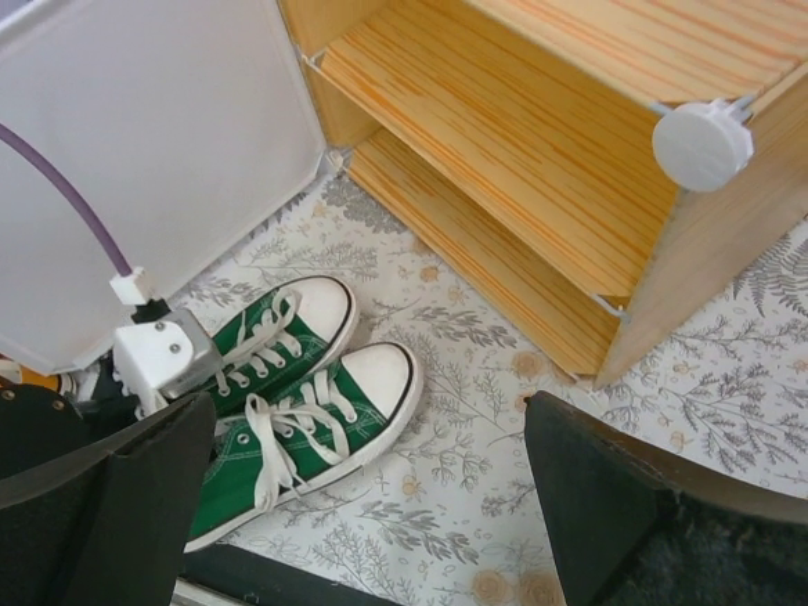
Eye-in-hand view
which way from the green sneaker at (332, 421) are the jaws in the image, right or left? right
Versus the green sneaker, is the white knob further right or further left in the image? right
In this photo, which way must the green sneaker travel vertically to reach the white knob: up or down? up
